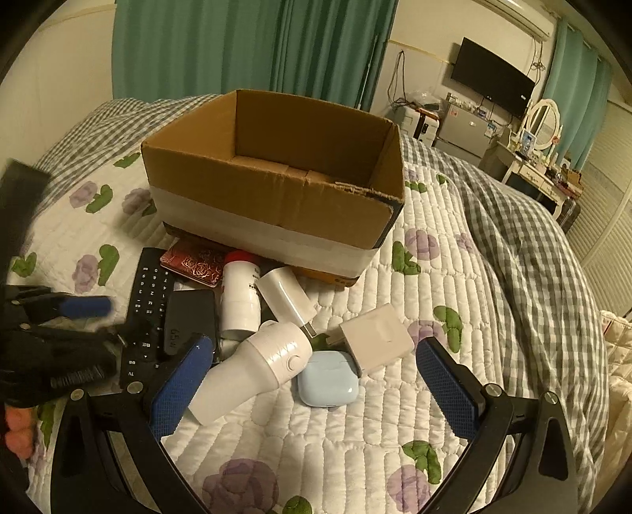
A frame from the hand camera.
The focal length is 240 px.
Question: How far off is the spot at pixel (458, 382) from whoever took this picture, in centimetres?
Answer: 6.8 centimetres.

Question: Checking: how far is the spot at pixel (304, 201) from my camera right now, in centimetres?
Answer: 16.1 centimetres.

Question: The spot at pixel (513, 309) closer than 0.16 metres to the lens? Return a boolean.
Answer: False

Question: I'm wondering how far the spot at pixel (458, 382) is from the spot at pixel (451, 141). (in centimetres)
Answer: 188.9 centimetres.

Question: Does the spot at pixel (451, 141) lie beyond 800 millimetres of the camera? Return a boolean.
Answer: True

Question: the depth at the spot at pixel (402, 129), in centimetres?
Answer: 144.4 centimetres.

